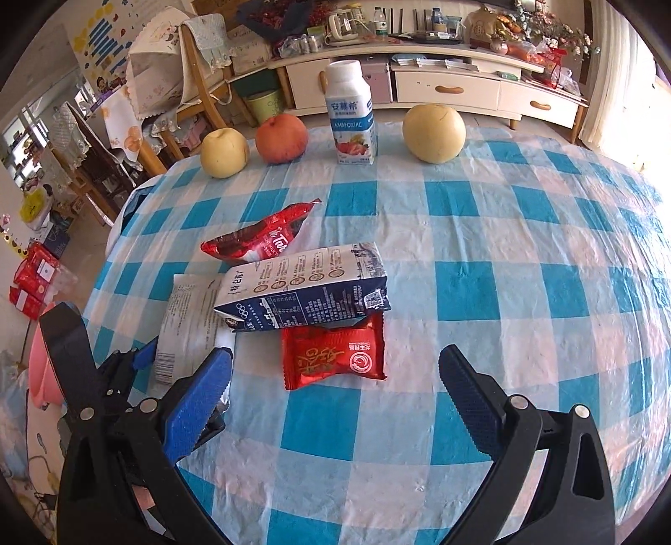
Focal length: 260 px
**What is the distance between the camera and the point at 476,325, in millimeters?**
184

**Figure out whether the point at 144,308 or the pear @ 224,153 is nearer the camera.**
point at 144,308

**How far back from the lens is the point at 222,328, in millimeters?**
205

**How far from the camera would you say the flattened milk carton is, in millimeters?**
178

**Is a crumpled red wrapper in the frame?**
Yes.

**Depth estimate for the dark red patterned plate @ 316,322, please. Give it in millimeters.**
Not in this picture.

